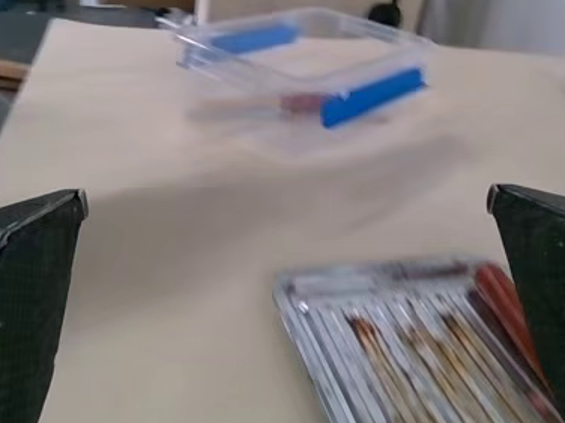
measured depth of the spot at pixel (468, 323): 30.5 cm
camera range to the spot at pixel (409, 318): 30.4 cm
d(the spot at pixel (468, 323), the spot at pixel (504, 303)): 2.0 cm
